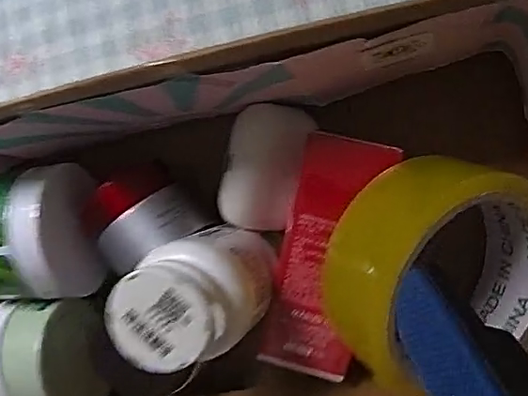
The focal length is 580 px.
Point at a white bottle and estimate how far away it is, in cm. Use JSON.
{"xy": [196, 294], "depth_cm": 18.6}
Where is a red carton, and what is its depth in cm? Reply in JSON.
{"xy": [302, 341], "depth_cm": 23.3}
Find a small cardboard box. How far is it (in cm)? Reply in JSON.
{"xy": [473, 73], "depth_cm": 24.2}
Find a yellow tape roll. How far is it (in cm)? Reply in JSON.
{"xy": [411, 201], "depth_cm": 19.3}
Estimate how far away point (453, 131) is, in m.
0.246
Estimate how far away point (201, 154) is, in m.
0.296
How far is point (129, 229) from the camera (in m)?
0.258
